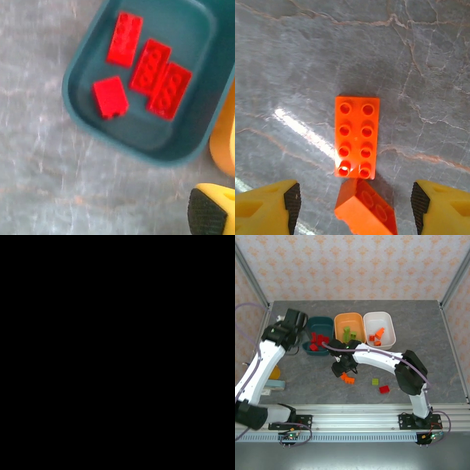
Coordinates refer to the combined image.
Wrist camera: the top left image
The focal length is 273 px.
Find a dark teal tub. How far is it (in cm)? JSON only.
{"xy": [230, 5], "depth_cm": 34.3}
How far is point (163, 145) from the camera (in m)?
0.34
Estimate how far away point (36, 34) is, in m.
0.34
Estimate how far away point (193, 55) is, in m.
0.36
